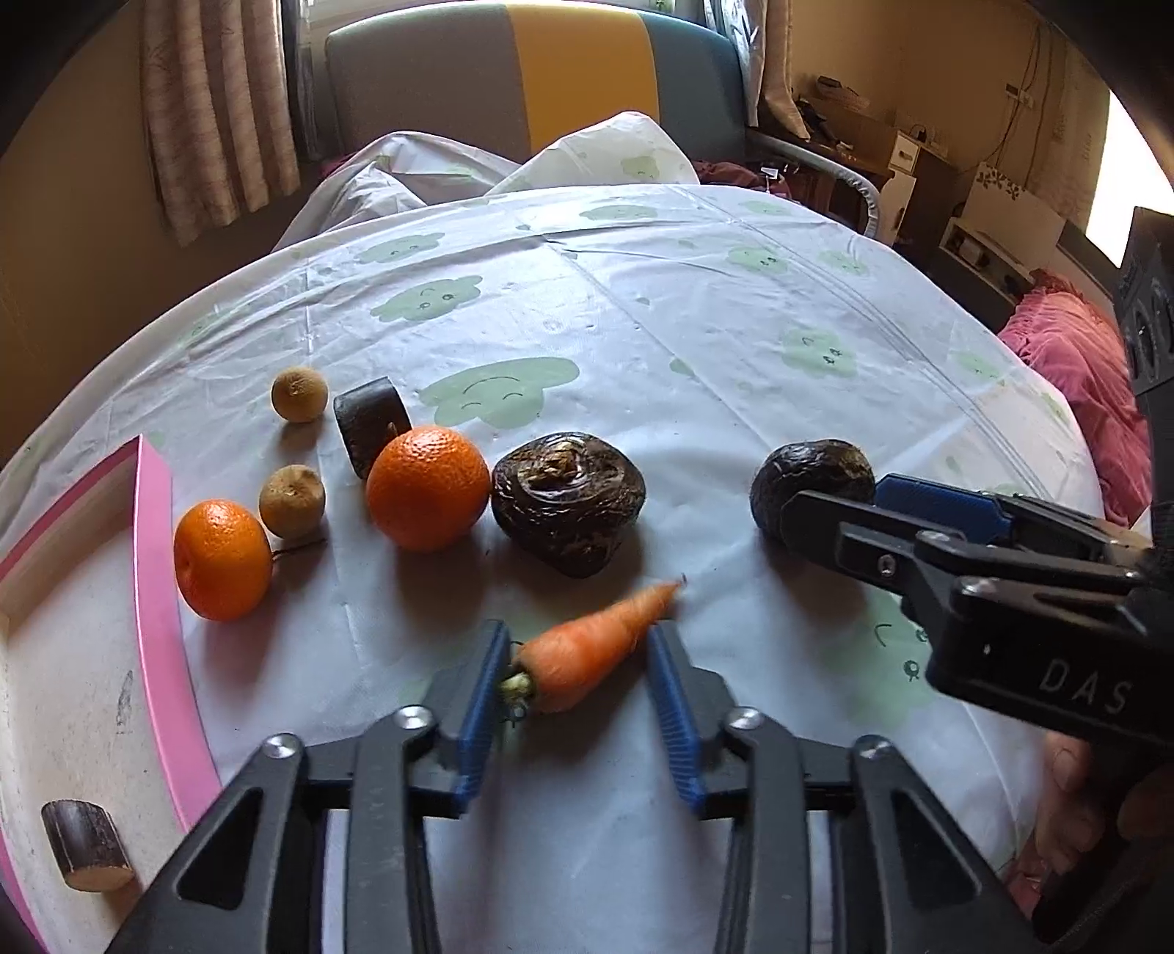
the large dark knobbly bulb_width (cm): 4
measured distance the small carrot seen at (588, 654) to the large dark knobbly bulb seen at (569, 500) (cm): 4
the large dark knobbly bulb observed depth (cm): 13
